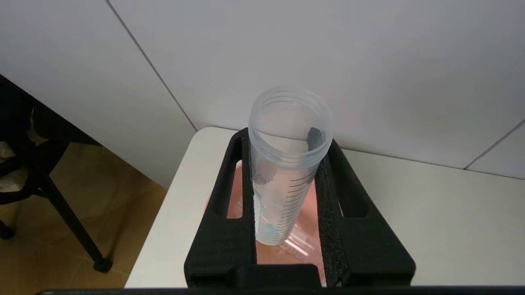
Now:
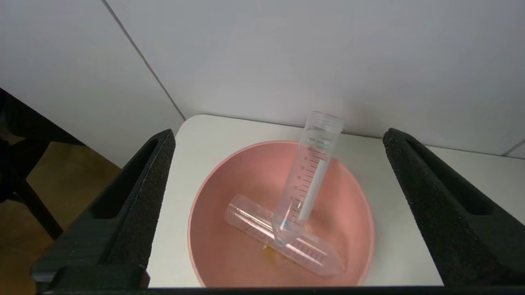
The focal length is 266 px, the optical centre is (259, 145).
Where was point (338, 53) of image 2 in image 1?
[322, 87]
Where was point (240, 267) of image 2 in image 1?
hidden
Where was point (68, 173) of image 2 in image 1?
[82, 169]
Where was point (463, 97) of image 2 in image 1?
[425, 123]
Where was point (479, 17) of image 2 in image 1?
[425, 70]
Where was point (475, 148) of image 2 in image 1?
[442, 162]
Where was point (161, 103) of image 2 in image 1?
[176, 116]
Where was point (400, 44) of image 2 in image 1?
[370, 84]
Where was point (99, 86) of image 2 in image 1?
[122, 101]
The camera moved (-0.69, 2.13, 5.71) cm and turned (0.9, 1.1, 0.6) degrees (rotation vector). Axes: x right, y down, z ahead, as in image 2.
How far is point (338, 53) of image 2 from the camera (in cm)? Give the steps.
In image 1: (322, 87)
Lens distortion: small
With the camera's turn undone = (322, 87) rotated by (-0.9, -1.1, -0.6) degrees = (316, 91)
Parallax in y = 91 - 53 = 38 px
Pixels from centre = 91 - 145 = -54 px
Depth = (focal length × move down - pixels from centre × move ahead) / parallax = (266 × 2.13 - (-54) × 5.71) / 38 = (566.58 - (-308.34)) / 38 = 874.92 / 38 = 23.0 cm
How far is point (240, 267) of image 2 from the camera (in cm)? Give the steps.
In image 1: hidden, so can't triangulate
Depth by eye ≈ 24.7 cm
